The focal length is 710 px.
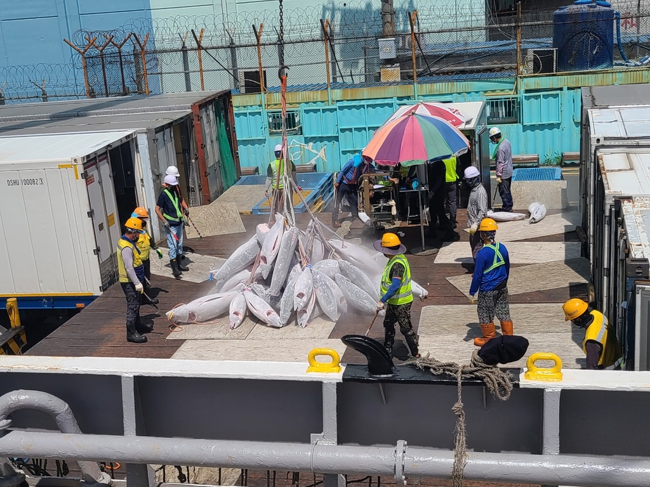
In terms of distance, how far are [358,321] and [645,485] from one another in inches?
222

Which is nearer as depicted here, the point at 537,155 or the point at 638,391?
the point at 638,391

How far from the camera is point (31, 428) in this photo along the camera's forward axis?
468 centimetres

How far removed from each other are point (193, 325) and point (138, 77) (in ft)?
56.3

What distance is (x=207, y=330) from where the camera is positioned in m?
9.19

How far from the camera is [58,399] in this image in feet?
14.6

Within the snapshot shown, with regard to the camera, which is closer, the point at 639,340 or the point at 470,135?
the point at 639,340

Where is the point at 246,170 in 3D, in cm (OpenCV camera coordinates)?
(-232, -215, 2105)

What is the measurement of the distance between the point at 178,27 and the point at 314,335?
23063 mm

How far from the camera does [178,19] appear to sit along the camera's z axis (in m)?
28.8

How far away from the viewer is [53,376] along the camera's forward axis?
4582mm

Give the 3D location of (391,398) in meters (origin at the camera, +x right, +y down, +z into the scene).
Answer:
(0.40, 0.94, 4.29)

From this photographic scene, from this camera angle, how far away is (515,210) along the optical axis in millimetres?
13844

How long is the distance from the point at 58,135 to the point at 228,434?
943 centimetres

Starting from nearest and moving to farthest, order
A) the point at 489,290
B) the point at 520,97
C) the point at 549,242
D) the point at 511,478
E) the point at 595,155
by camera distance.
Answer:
the point at 511,478 < the point at 489,290 < the point at 595,155 < the point at 549,242 < the point at 520,97

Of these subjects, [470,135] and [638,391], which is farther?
[470,135]

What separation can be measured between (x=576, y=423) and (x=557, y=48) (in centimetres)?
1920

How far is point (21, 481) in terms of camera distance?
4.65m

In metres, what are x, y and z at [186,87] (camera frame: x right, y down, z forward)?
(-5.35, -6.07, 27.59)

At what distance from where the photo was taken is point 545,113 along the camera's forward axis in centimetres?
1925

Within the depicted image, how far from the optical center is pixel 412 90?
2003cm

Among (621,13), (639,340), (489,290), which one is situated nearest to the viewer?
(639,340)

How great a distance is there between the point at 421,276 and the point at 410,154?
1.82 meters
